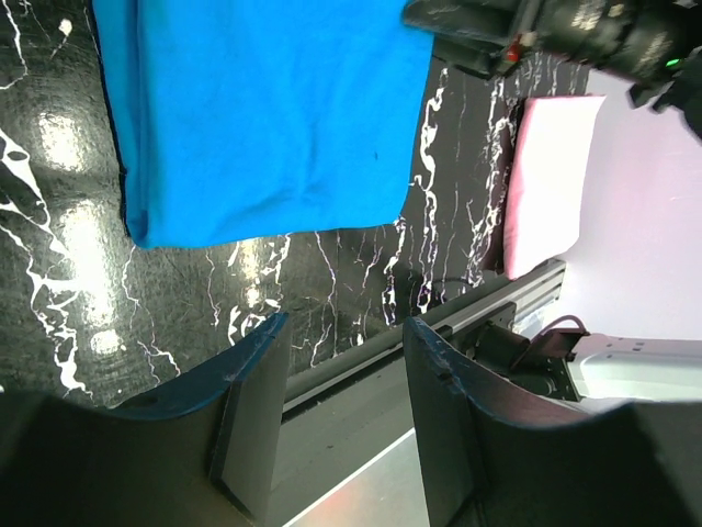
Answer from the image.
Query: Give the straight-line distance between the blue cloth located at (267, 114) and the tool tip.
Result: 0.168 m
